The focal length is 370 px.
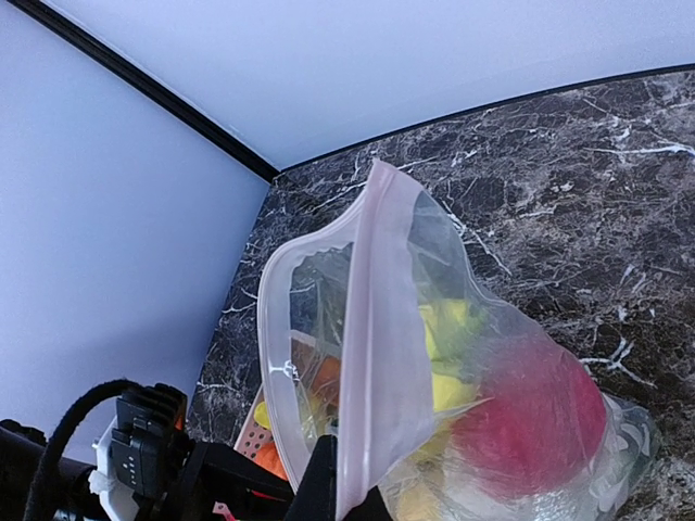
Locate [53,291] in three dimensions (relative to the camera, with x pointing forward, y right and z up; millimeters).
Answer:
(553, -528, -56)

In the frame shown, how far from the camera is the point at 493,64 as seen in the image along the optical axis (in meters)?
0.462

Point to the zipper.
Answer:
(369, 327)

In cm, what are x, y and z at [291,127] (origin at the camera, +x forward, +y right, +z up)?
(74.5, -9.6, 28.1)

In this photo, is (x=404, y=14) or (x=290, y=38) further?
(x=290, y=38)

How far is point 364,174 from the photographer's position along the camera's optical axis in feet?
2.107

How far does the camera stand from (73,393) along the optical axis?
557 millimetres

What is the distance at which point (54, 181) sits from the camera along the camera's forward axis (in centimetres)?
56.3

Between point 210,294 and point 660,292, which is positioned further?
point 210,294

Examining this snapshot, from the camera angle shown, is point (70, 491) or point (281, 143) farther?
point (281, 143)

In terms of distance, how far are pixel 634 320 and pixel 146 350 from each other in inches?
31.20

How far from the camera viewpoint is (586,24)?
1.115 ft

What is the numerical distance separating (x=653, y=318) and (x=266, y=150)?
2.656 feet

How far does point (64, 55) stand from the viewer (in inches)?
22.00

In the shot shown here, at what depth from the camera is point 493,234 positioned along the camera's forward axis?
41.6 centimetres

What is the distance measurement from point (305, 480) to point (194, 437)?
0.688 m

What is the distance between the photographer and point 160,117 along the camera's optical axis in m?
0.729

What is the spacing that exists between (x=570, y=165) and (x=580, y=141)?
40 mm
